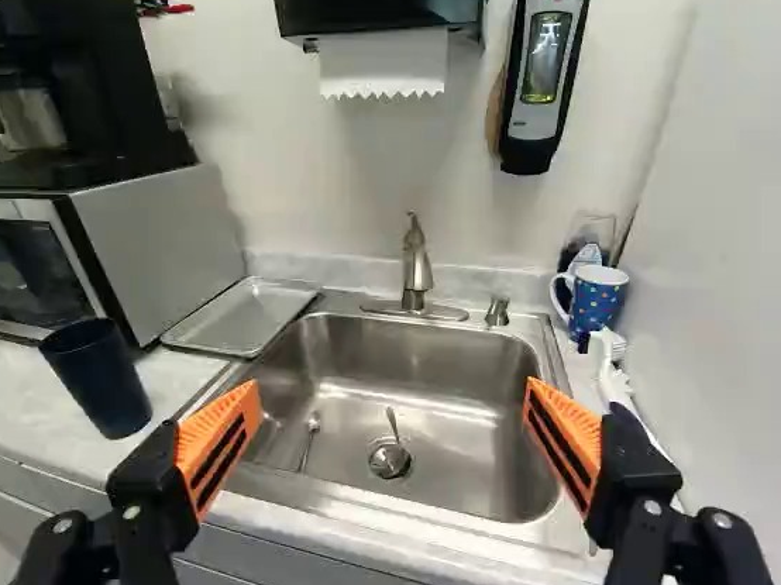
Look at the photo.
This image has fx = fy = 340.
<question>If the camera pans left, will the tray located at (x=243, y=315) drift toward the middle of the frame?</question>
<answer>Yes</answer>
<question>Would the tray located at (x=243, y=315) have to move leftward in the picture to reach its centre?</question>
<answer>No</answer>
<question>Would a small pan to the right move the dark cup located at (x=97, y=378) closer to the edge of the picture?</question>
<answer>Yes</answer>
